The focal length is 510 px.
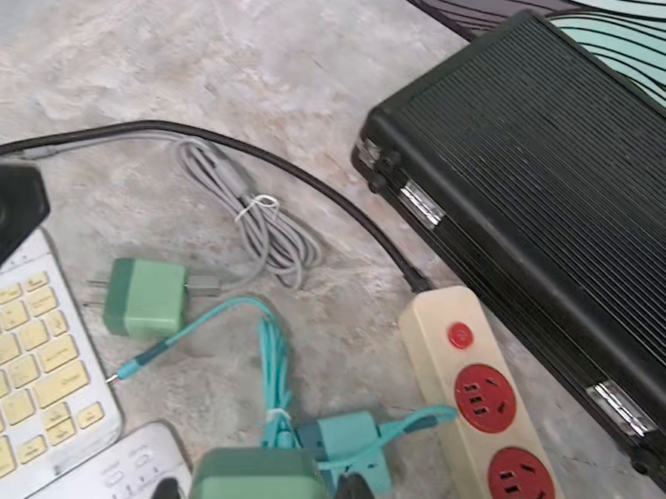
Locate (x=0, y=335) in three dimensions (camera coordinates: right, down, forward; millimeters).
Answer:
(-200, 49, 282)

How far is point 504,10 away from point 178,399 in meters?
0.462

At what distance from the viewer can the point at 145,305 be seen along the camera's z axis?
291mm

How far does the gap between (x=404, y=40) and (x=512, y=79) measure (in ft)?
0.434

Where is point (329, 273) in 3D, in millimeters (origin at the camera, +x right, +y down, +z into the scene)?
(-4, 15, 366)

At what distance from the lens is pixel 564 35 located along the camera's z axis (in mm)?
439

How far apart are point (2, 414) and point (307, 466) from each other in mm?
251

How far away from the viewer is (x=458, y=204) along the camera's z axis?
344mm

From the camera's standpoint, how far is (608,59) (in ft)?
1.663

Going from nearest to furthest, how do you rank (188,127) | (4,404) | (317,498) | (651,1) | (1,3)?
(317,498) → (4,404) → (188,127) → (1,3) → (651,1)

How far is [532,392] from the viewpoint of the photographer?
0.367m

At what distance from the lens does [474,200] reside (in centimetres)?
34.4

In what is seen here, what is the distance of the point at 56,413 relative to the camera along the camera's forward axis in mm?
274

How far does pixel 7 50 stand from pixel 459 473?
44.2 cm

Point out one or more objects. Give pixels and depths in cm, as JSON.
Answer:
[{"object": "black case", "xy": [614, 254], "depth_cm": 35.1}, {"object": "beige power strip", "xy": [511, 476], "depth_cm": 30.7}, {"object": "stone counter", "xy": [143, 28], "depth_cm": 42.6}]

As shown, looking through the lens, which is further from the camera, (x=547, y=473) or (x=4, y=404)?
(x=547, y=473)

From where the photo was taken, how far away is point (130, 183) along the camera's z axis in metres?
0.355

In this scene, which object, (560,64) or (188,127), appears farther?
(560,64)
